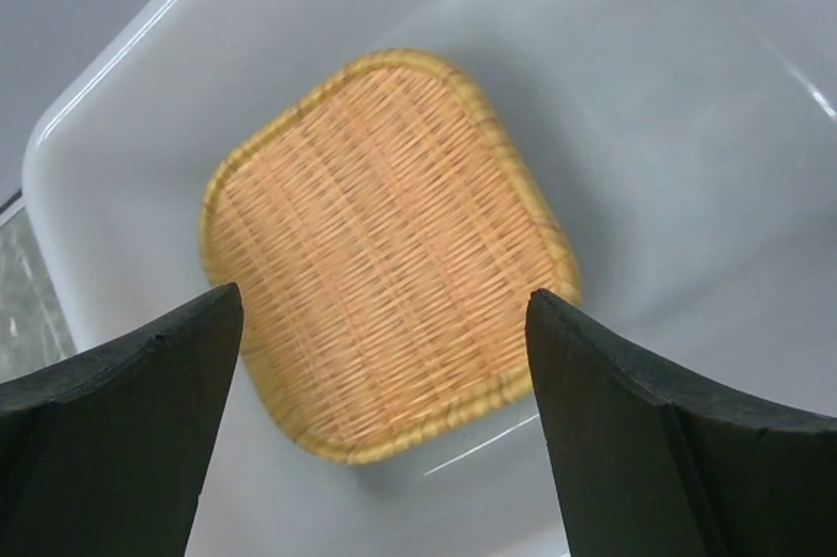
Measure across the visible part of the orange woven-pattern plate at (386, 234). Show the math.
Physical span ≈ 19.5 cm
Opposite edges: (303, 99), (464, 420)
Span in pixels = √((464 − 303)² + (420 − 99)²) = 359 px
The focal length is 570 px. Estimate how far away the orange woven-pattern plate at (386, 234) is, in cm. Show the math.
Distance = focal length × physical span / span in pixels = 570 × 19.5 / 359 = 31.0 cm
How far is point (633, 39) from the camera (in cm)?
30.7
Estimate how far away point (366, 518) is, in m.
0.351
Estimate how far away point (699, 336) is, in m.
0.286
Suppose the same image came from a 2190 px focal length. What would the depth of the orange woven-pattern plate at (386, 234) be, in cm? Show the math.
Distance = focal length × physical span / span in pixels = 2190 × 19.5 / 359 = 119.0 cm
